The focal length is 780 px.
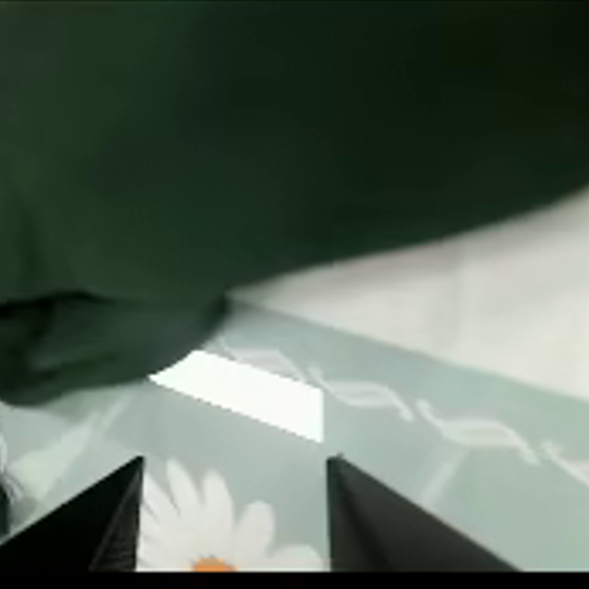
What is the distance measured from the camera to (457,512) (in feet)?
0.753

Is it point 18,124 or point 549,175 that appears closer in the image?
point 549,175

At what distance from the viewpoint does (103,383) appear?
0.964ft

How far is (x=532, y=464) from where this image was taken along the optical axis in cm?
21.0

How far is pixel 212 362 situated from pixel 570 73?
0.145 meters

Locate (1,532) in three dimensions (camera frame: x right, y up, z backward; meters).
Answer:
(-0.155, -0.126, -0.398)

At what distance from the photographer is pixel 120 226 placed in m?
0.247

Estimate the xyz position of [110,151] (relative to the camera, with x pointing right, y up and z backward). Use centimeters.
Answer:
(-5.6, 4.4, -23.6)

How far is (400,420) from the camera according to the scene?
0.229m

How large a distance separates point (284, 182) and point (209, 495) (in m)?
0.137

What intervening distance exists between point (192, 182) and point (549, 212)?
9.8 centimetres

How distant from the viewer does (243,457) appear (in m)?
0.274

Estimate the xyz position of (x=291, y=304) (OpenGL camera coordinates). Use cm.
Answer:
(-0.1, -0.3, -23.5)

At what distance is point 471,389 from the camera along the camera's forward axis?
21.2 centimetres

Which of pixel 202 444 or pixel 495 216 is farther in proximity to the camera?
pixel 202 444

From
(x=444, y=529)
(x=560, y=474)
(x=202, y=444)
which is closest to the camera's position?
(x=444, y=529)

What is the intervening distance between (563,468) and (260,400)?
9.7cm

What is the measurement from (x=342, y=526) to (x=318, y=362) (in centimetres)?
6.8

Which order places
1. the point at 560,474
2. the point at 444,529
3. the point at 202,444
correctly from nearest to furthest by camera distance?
the point at 444,529 → the point at 560,474 → the point at 202,444

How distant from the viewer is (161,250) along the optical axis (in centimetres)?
24.3

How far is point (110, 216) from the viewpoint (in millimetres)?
247

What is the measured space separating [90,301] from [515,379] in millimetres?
151

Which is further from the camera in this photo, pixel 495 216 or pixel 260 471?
pixel 260 471
